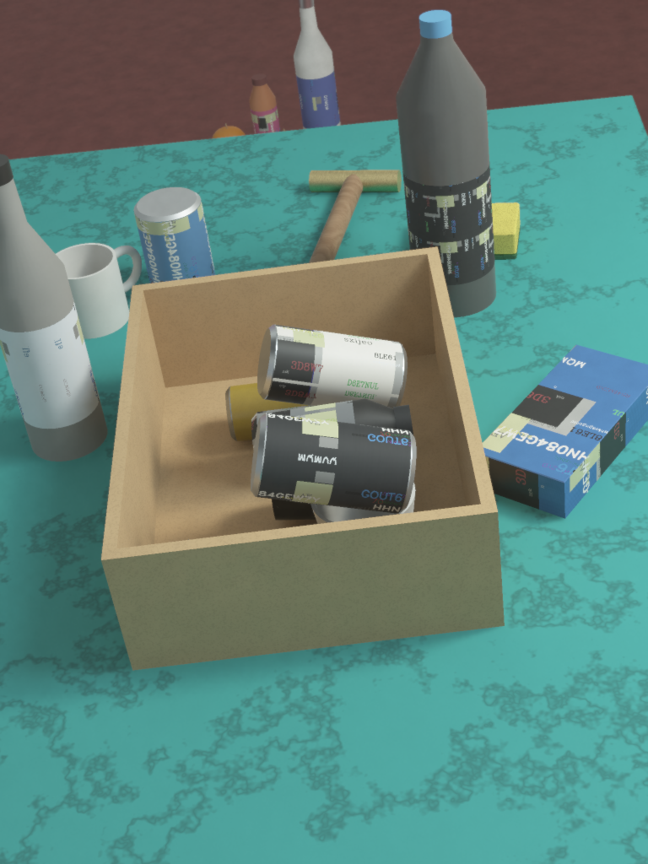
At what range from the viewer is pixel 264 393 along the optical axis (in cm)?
123.0

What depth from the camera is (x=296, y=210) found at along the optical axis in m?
1.73

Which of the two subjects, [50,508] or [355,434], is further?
[50,508]

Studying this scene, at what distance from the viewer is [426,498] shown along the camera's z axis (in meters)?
1.26

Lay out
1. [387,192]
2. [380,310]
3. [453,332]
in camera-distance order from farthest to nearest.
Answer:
[387,192] > [380,310] > [453,332]

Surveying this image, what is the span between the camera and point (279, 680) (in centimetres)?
111.5

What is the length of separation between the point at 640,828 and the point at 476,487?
0.918 ft

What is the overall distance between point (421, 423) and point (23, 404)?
37.9cm

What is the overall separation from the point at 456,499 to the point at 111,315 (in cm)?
48.6

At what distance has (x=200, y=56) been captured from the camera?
4621 mm

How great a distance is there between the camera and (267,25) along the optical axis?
15.644ft

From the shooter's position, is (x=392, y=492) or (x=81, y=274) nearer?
(x=392, y=492)

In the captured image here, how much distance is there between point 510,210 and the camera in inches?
62.78

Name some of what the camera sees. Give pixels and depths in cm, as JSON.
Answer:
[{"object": "can", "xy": [174, 234], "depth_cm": 152.9}, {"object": "box", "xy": [568, 430], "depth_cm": 125.5}]

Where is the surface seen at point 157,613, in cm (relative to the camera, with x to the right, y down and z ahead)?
(-13.0, 14.1, 110.6)

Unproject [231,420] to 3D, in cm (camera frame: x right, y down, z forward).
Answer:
(-8.6, -1.1, 133.0)

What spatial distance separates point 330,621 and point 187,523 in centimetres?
21.2

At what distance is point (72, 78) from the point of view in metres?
4.61
